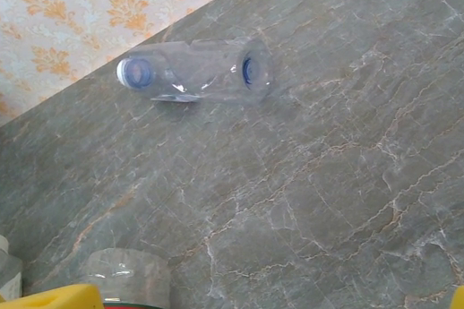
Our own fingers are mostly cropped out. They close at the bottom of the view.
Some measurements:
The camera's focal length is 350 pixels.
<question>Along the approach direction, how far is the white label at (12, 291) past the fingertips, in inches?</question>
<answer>approximately 7.3in</answer>
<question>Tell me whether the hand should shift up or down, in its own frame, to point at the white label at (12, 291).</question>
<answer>down</answer>
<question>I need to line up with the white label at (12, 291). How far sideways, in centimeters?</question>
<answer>left 26.0cm</answer>
